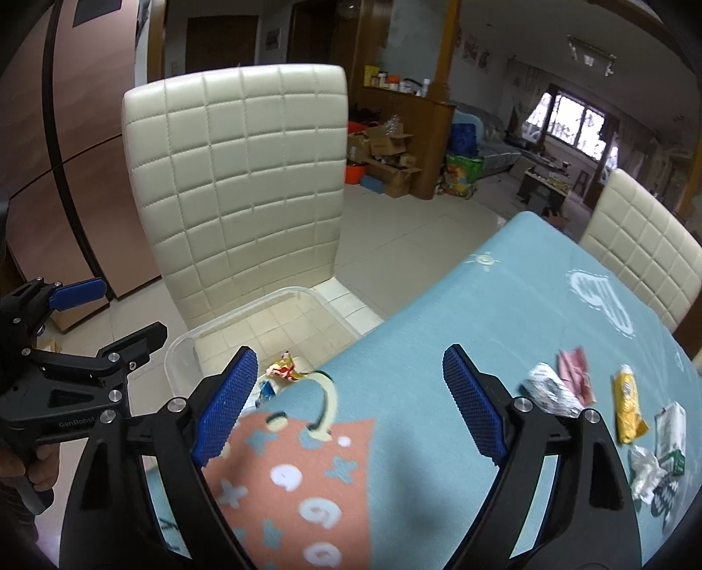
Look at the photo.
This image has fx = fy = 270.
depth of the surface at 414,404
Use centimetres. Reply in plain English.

The range from the camera to the surface at 414,404 is 16.6 centimetres.

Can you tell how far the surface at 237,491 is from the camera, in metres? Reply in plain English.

In camera coordinates, the surface at 237,491 has a depth of 0.109 metres.

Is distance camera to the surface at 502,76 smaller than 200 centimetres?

No

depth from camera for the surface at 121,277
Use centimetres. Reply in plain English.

Relative to the camera, the surface at 121,277 sits at a depth of 100.8 centimetres.

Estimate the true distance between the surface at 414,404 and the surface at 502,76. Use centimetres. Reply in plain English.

distance from the surface at 414,404 to the surface at 502,76 is roughly 578.6 centimetres

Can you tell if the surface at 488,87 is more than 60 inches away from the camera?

Yes

